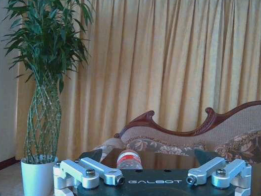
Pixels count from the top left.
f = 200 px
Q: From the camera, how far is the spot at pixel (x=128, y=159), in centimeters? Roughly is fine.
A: 46 cm
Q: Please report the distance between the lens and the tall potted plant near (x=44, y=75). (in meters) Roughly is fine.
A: 1.87 m
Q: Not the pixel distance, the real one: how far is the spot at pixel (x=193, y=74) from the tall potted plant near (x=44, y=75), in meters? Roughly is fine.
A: 1.66 m
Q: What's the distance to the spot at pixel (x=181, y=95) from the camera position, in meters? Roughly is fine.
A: 2.40 m
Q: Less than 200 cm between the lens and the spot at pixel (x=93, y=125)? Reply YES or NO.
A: NO
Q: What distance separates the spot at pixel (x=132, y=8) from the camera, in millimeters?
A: 2492 mm
